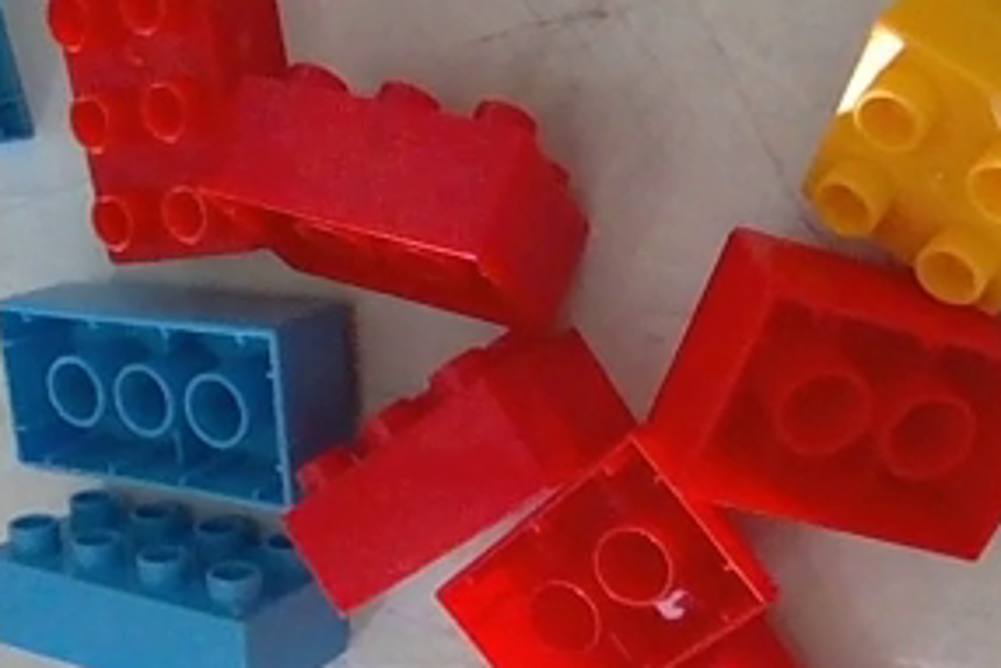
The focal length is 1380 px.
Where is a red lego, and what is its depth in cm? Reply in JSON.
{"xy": [831, 396], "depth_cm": 18.2}
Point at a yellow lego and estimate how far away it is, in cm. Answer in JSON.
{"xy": [985, 113], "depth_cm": 16.1}
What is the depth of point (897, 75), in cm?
16.2
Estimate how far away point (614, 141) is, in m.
0.207
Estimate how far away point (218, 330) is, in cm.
22.4
